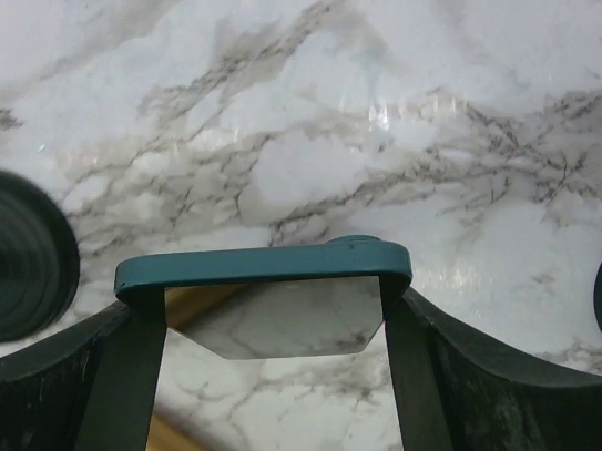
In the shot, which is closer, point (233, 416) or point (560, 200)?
point (560, 200)

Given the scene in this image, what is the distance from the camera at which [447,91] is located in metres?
0.24

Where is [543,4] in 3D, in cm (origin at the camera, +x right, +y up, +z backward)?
(12.9, 11.8, -23.3)

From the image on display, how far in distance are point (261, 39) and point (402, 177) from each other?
11.2 centimetres

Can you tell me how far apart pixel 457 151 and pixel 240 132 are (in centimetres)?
12.5

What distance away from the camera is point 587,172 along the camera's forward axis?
24.7 cm

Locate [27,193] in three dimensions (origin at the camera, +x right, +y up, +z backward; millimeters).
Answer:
(-162, 19, -254)

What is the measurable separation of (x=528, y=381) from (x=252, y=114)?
21.5 cm

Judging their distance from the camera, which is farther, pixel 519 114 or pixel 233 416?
pixel 233 416

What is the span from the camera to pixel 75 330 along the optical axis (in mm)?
97

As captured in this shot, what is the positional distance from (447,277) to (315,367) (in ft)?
0.33

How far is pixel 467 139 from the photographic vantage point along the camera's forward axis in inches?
9.73

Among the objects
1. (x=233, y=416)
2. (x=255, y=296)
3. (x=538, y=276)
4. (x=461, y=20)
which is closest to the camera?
(x=255, y=296)

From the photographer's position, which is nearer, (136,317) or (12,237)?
(136,317)

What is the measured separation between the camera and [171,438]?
0.883ft

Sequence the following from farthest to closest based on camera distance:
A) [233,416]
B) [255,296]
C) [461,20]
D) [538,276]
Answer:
[233,416] > [538,276] > [461,20] > [255,296]

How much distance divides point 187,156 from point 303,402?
0.17 meters

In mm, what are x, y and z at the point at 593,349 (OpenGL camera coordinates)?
(180, -76, -267)

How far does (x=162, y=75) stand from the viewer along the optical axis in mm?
248

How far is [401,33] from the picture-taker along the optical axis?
23.8 centimetres

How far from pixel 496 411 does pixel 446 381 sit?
22 mm

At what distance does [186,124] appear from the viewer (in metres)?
0.25

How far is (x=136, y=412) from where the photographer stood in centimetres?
11.2
